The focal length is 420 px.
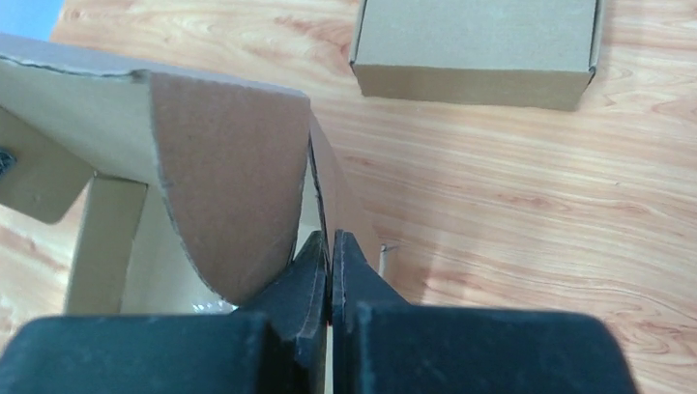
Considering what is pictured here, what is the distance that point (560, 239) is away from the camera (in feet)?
1.059

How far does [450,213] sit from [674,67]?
0.202 metres

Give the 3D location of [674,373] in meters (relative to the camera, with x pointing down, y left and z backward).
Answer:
(0.119, -0.219, -0.288)

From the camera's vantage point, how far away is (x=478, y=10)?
322 mm

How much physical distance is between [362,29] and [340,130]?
92 mm

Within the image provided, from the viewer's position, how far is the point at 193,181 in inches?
3.42

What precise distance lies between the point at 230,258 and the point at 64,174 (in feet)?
0.901

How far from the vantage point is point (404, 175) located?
1.199 ft

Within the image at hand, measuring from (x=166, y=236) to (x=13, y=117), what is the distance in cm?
15.4

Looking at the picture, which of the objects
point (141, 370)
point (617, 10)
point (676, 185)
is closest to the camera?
point (141, 370)

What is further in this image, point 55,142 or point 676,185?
point 676,185

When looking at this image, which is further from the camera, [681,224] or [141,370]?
[681,224]

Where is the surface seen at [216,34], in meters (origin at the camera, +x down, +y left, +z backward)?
(-0.183, 0.149, -0.456)

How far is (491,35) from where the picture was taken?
1.037 feet

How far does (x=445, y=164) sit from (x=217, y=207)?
288 mm

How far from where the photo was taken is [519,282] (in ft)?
1.064

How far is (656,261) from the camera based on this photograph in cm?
30.3

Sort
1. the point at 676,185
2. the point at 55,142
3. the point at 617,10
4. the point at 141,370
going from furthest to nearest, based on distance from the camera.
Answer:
the point at 617,10 > the point at 676,185 > the point at 55,142 > the point at 141,370

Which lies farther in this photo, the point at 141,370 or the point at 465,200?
the point at 465,200

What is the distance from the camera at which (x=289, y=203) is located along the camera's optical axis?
124 mm

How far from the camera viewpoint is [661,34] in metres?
0.333

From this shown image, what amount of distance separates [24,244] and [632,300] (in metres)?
0.611

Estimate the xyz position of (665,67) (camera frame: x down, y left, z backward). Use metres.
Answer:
(-0.100, -0.243, -0.327)
